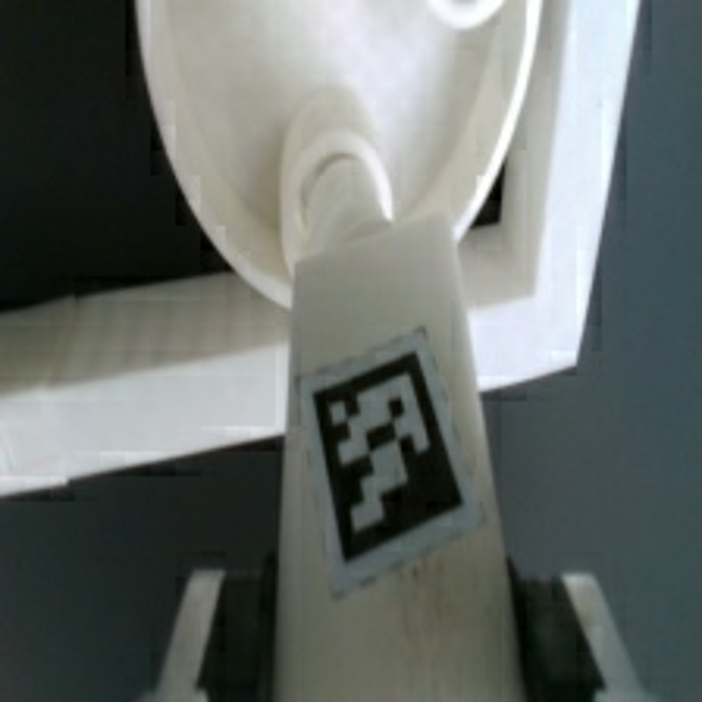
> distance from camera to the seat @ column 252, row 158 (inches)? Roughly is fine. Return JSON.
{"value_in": 6}
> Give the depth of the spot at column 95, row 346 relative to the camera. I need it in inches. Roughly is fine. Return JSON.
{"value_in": 6}
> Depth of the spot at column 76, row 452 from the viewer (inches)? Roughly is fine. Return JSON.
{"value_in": 6}
